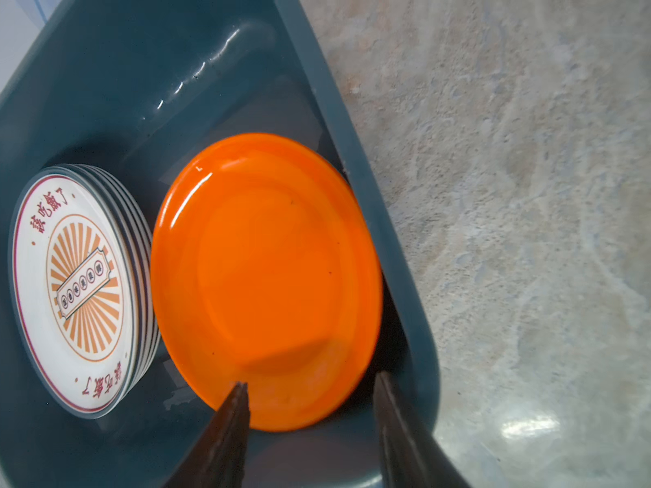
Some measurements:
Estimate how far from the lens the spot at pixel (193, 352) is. Roughly 172 mm from the viewpoint.
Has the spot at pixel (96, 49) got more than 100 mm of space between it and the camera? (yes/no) Yes
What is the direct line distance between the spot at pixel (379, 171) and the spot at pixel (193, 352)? Close to 157 mm.
